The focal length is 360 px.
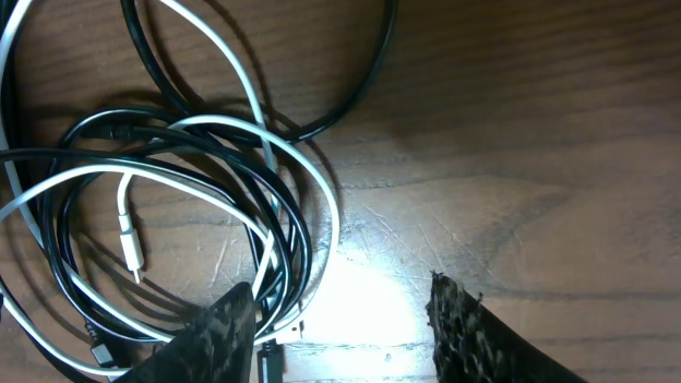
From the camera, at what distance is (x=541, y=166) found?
14.1 centimetres

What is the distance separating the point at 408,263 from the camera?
0.154 metres

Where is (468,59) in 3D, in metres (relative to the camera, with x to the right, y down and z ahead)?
(0.048, -0.050, 0.133)

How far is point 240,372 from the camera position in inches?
3.10

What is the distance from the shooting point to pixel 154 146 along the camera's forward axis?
13.9 centimetres

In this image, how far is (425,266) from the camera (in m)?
0.154

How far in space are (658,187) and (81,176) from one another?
9.34 inches

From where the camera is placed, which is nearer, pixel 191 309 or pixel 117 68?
pixel 117 68

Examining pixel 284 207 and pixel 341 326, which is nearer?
pixel 284 207

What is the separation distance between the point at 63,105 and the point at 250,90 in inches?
3.22

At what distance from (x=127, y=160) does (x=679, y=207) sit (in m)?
0.219

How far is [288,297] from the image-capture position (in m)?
0.149

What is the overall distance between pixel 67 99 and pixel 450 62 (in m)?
0.156

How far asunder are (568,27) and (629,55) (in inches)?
0.97

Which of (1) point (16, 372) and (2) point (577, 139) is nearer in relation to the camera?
(2) point (577, 139)

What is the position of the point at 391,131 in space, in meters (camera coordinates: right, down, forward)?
(0.020, -0.024, 0.141)

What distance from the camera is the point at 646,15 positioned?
127mm

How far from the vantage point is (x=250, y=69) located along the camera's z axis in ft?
0.453

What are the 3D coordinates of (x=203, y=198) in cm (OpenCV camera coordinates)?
(-5.6, 0.3, 14.3)

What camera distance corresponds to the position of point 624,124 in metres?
0.136

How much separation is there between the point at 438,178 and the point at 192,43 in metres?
0.111
